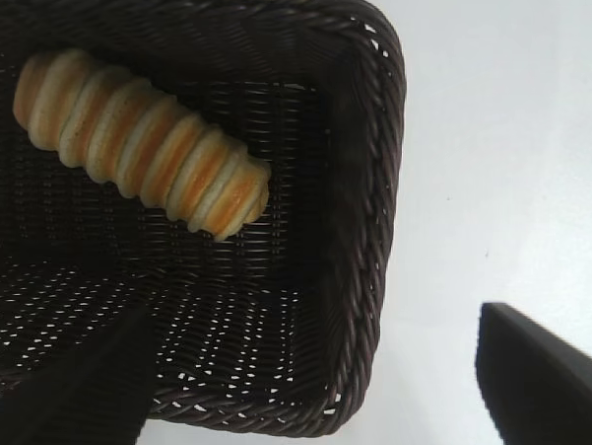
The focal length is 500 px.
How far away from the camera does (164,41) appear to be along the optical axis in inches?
9.49

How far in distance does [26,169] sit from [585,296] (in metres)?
0.345

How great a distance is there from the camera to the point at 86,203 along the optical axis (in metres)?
0.311

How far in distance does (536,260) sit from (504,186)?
4.8 centimetres

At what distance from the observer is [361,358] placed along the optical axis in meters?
0.210

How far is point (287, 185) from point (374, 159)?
0.360 ft

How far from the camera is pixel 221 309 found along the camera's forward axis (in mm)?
294

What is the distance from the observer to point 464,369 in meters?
0.314

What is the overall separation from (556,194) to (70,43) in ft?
0.920

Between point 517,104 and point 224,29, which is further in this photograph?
point 517,104

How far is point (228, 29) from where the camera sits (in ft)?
0.703

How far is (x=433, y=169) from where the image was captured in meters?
0.298

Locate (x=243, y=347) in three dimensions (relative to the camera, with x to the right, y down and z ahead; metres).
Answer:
(-0.027, 0.065, 0.266)

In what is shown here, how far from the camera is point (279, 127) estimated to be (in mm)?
293

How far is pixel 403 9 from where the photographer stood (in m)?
0.291

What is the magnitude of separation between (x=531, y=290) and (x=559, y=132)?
3.71 inches

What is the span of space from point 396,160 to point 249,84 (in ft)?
0.417

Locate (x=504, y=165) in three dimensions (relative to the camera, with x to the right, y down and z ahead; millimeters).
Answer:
(123, -34, 296)

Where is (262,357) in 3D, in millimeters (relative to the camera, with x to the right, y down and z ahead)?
(-17, 69, 259)

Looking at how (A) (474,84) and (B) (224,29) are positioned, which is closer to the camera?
(B) (224,29)

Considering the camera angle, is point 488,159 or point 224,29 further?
point 488,159
